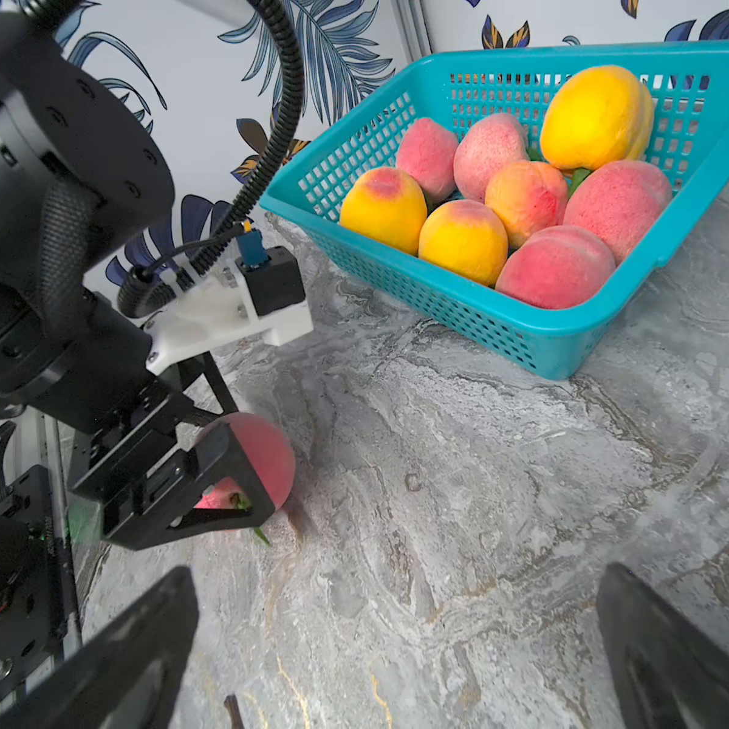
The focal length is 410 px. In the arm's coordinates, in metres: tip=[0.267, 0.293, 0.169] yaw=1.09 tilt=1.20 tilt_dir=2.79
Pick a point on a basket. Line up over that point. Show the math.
Basket: pixel (468, 240)
Going straight down, the gripper lands at: (495, 673)
Error right in the picture ≈ 0.022 m, ignoring height (the point only appears left of the landing spot because of the viewpoint)
Error up in the picture ≈ 0.241 m
Picture right, in the arm's axes = (cos(yaw), sin(yaw)) = (cos(1.09), sin(1.09)) = (0.462, 0.887)
Picture up, in the arm's axes = (-sin(yaw), cos(yaw)) = (-0.887, 0.462)
Move = error right · picture right + error up · picture up = 0.022 · (0.462, 0.887) + 0.241 · (-0.887, 0.462) = (-0.204, 0.131) m
New position = tip + move = (0.267, 0.293) + (-0.204, 0.131) = (0.063, 0.424) m
Distance to move = √((-0.204)² + 0.131²) = 0.242 m
Lined up before moving (within 0.02 m)? 0.242 ≥ 0.02, so no
